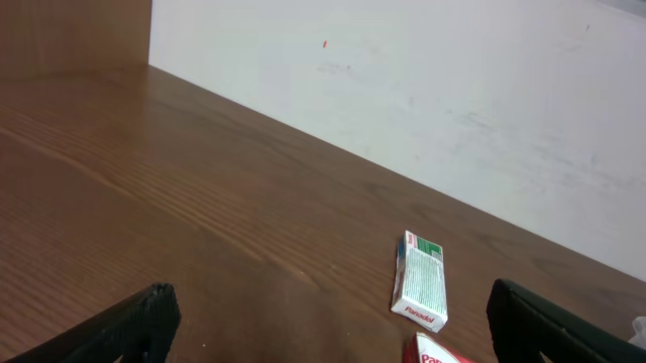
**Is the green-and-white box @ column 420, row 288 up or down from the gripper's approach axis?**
down

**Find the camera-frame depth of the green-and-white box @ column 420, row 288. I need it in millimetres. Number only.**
327

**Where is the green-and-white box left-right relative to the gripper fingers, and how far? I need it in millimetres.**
right: 95

